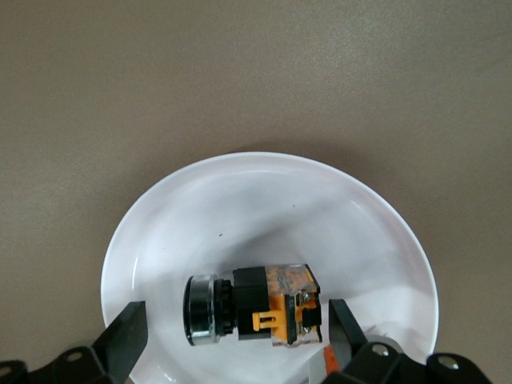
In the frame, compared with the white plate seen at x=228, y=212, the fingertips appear lower.
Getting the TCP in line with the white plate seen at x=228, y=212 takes 6 mm to the left and 47 mm up.
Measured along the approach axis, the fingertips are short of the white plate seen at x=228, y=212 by 17 mm.
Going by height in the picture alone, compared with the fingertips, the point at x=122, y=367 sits lower.
